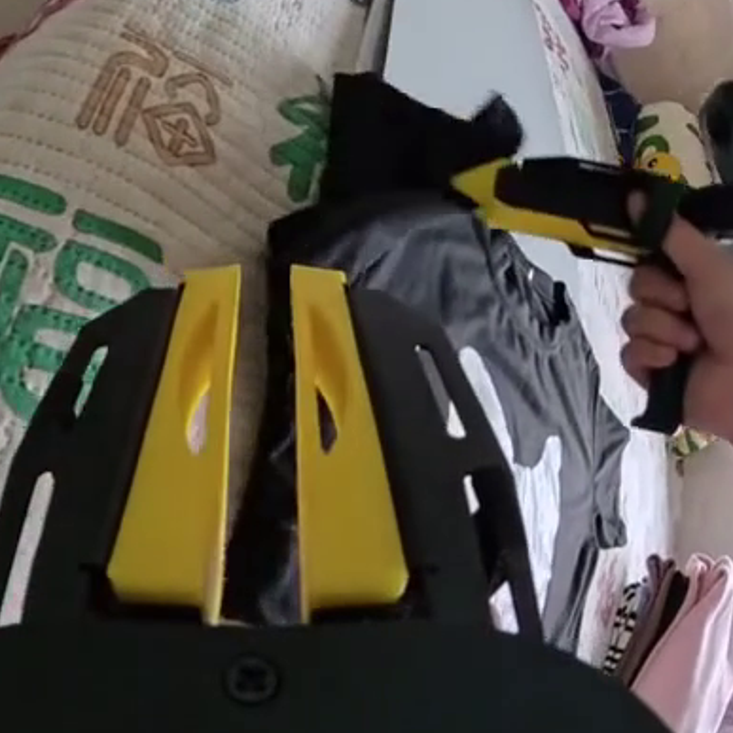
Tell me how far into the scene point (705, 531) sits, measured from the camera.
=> 62 inches or so.
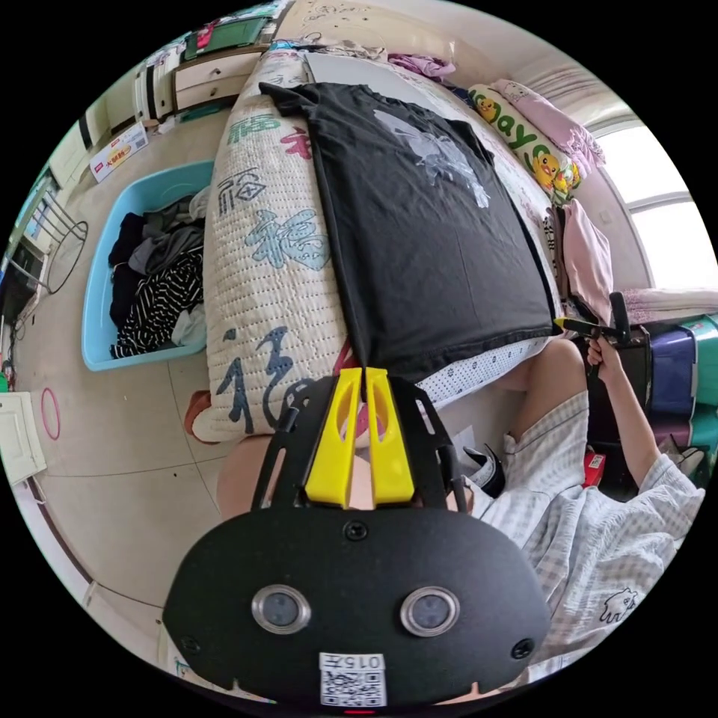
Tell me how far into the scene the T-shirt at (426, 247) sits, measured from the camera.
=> 11 inches or so.
